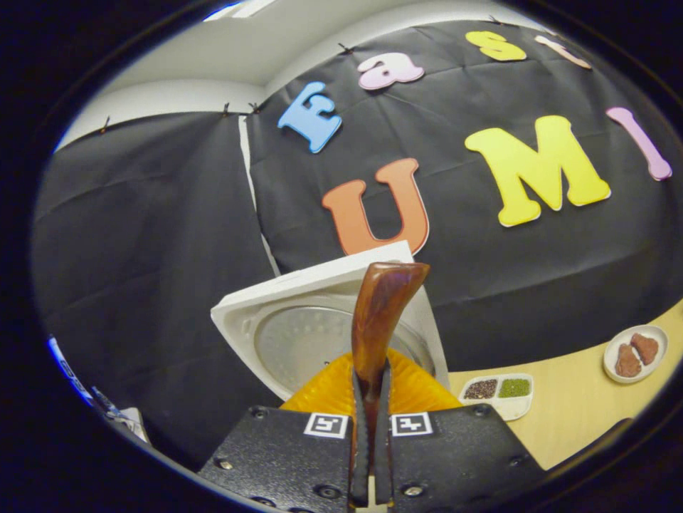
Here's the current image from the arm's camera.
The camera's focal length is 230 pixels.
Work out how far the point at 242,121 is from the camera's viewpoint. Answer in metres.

Roughly 0.791 metres.

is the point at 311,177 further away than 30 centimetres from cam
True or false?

True

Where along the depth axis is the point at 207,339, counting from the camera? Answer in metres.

Close to 0.553 metres.

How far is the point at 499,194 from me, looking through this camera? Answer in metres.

0.424 metres, roughly.

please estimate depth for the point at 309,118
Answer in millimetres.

I'd say 653 millimetres.

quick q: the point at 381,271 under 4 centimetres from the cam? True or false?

False

